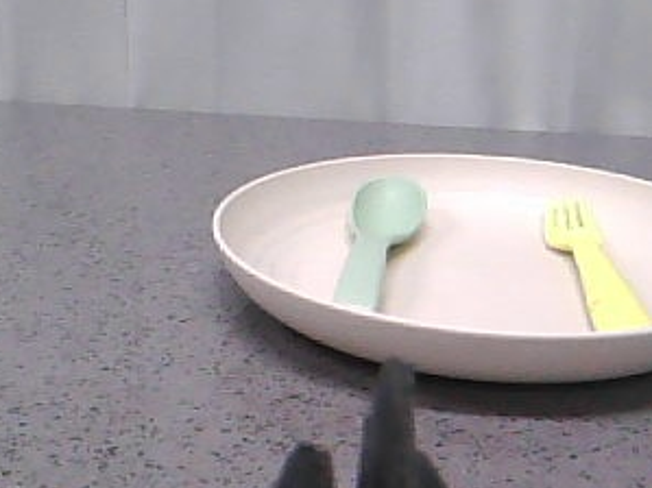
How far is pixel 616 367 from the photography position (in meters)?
0.344

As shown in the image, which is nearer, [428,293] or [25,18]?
[428,293]

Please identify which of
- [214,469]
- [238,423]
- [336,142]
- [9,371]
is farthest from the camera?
[336,142]

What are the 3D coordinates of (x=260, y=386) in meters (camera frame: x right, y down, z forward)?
(-0.022, 0.049, 0.364)

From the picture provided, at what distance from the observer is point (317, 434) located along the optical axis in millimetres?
334

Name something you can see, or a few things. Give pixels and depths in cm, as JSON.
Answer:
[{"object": "grey-green spoon", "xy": [373, 234], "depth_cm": 46.9}, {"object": "fork", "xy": [598, 266], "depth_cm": 43.8}, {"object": "plate", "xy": [500, 343], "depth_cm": 33.1}]

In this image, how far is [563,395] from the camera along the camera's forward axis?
36.3cm

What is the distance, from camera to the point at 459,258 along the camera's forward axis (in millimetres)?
473

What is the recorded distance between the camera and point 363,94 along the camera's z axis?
76.3 centimetres

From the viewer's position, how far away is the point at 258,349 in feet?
1.290

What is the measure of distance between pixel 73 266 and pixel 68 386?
0.118m

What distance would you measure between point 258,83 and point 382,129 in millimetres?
95

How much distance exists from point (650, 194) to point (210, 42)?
0.370 m

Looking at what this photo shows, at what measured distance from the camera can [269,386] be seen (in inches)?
14.35

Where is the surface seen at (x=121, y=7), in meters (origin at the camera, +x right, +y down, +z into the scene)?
(-0.142, -0.164, 0.757)

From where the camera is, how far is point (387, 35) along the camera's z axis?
2.448ft

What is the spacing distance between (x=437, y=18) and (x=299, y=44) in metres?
0.097

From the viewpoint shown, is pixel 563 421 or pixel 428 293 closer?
pixel 563 421
